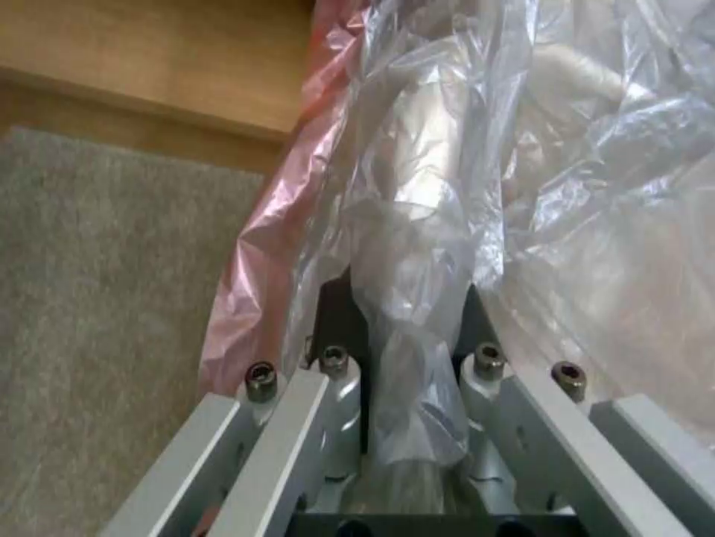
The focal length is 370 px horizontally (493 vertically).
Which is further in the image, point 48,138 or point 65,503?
point 48,138

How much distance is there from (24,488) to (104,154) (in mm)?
240

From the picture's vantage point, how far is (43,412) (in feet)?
1.026

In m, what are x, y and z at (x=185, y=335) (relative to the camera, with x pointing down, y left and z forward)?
(0.049, 0.174, 0.364)

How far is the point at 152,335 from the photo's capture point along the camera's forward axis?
13.93 inches

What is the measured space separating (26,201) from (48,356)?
119mm

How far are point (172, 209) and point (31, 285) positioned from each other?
0.427 feet

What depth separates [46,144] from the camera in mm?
368

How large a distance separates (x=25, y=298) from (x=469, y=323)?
40.4 cm

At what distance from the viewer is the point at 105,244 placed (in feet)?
1.184

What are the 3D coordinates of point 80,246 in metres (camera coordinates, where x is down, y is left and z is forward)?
(-0.017, 0.271, 0.354)

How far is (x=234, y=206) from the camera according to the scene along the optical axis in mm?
411

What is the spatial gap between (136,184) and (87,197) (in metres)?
0.045

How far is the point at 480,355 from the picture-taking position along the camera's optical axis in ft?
0.303

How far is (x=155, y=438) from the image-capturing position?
0.336 metres

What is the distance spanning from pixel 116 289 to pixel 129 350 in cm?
4.8

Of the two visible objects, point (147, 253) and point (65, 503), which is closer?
point (65, 503)

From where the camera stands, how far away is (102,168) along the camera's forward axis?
14.85 inches

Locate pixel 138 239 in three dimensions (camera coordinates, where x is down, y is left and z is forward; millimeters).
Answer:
(-23, 224, 371)

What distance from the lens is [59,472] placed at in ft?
1.007
